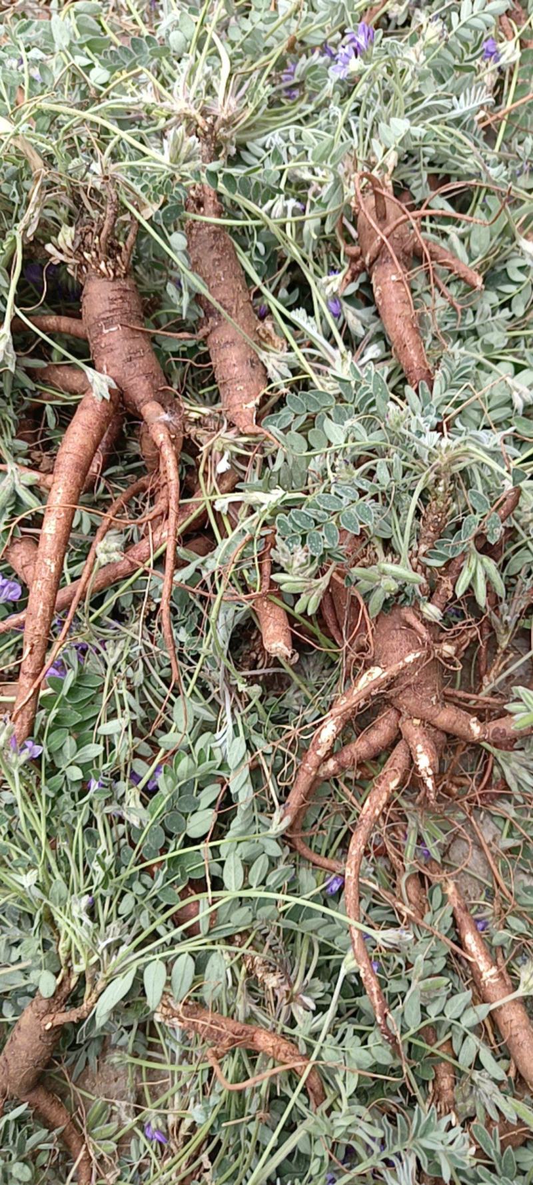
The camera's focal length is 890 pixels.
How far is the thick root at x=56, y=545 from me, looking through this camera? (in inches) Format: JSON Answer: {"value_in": 11.2}
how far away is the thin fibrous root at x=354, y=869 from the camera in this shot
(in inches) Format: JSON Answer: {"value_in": 10.4}
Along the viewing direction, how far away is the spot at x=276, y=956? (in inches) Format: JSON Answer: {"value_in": 10.8}
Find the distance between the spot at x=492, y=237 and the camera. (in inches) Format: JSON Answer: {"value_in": 11.9}
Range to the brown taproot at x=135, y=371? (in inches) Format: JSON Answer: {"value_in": 11.7}
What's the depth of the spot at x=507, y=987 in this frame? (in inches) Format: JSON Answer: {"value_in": 10.8}
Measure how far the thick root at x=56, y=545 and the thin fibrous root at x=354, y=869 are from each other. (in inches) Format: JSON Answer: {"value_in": 5.4}
